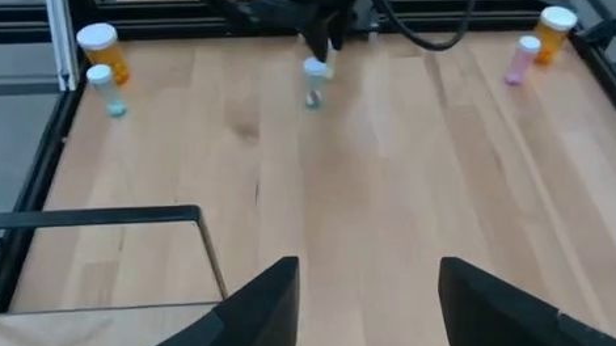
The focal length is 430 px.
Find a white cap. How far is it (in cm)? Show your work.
Location: (557, 16)
Opposite edges: (542, 10), (574, 26)
Apparent size = sqrt((574 - 542)**2 + (26 - 10)**2) = 36 px
Actual size ~ 4.7 cm
Distance from the camera = focal length * actual size / apparent size = 430 * 4.7 / 36 = 56.1 cm
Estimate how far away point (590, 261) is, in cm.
44.1
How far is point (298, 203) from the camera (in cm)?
47.2
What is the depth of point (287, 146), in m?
0.520
